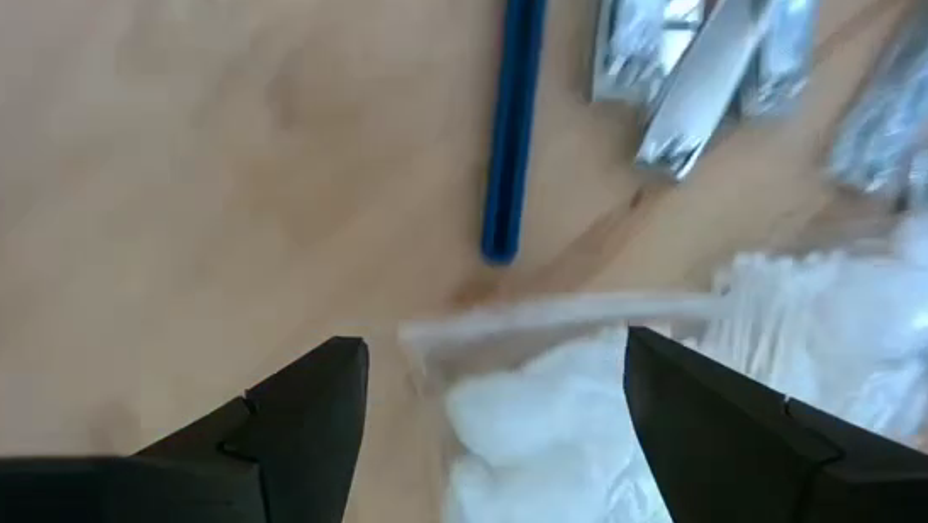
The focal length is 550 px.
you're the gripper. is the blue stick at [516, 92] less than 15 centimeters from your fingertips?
yes
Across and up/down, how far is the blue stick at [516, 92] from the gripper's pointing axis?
0.9 centimeters right, then 4.5 centimeters up
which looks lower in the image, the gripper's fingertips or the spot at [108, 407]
the spot at [108, 407]
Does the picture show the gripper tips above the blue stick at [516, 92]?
no
